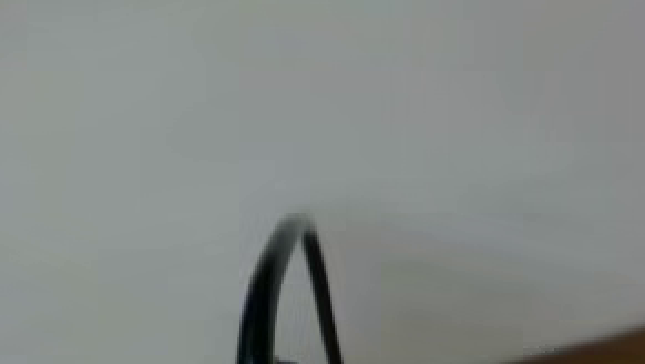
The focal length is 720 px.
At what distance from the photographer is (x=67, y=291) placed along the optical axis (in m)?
0.418

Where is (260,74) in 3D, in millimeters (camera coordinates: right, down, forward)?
(-33, -56, 372)

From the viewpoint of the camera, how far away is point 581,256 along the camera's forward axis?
49.0 cm

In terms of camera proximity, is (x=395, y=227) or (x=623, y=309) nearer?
(x=395, y=227)

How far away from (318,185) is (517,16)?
5.45 inches

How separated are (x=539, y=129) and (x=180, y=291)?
0.231m

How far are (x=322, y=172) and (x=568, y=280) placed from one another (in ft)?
0.648

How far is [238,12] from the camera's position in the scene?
352mm

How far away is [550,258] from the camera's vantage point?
19.12 inches

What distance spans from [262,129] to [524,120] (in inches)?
5.87

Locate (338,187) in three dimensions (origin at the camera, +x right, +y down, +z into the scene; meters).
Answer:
(0.007, 0.003, 0.420)

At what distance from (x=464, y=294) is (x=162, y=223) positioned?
0.676 ft

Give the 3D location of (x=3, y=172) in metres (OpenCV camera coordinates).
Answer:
(-0.171, -0.005, 0.368)

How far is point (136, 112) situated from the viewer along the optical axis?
1.205ft

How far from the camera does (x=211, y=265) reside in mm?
430

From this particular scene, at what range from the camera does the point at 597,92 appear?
423 millimetres

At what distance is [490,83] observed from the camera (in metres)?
0.406

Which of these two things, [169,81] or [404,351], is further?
[404,351]

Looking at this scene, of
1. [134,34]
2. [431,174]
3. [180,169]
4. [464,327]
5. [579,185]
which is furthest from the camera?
[464,327]

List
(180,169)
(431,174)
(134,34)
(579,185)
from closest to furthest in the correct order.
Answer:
1. (134,34)
2. (180,169)
3. (431,174)
4. (579,185)

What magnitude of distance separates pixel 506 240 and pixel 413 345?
9.8cm

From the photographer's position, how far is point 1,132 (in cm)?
35.6
